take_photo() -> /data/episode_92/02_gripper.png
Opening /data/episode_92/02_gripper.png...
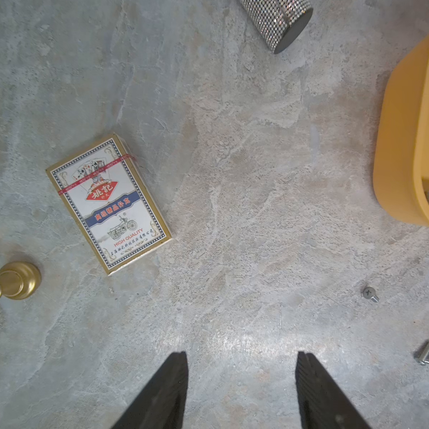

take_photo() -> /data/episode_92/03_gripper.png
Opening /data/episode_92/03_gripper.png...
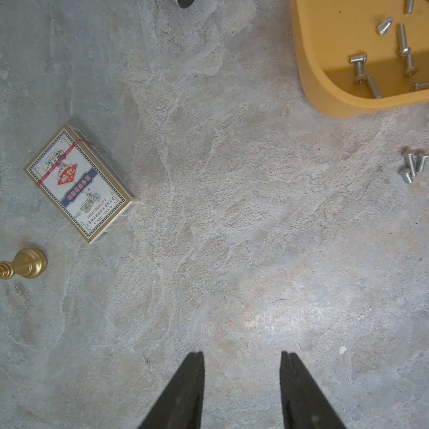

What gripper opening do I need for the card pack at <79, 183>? About 2.3 in, judging by the image.
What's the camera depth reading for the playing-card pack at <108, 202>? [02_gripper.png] The depth is 7.2 in.
